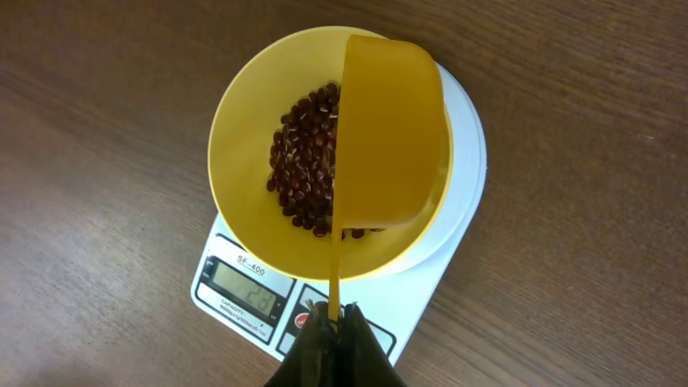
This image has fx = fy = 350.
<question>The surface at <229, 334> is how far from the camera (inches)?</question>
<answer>approx. 10.5 inches</answer>
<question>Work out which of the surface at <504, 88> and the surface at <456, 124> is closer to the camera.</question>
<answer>the surface at <456, 124></answer>
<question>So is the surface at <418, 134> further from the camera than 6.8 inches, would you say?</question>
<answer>no</answer>
